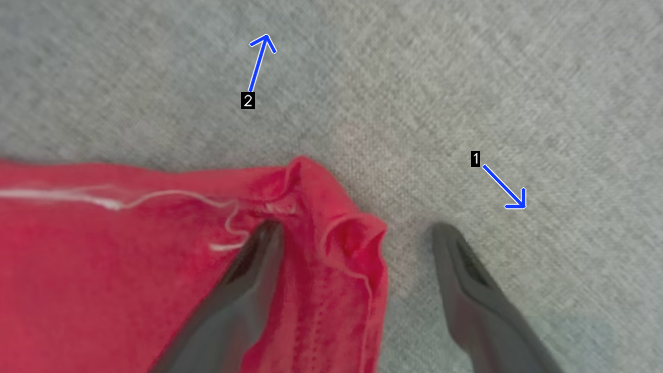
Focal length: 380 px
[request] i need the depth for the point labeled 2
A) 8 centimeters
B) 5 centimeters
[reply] A)
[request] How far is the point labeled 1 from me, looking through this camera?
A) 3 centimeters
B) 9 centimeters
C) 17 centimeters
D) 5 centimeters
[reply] B)
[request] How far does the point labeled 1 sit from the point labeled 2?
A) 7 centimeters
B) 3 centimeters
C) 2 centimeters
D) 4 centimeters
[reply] A)
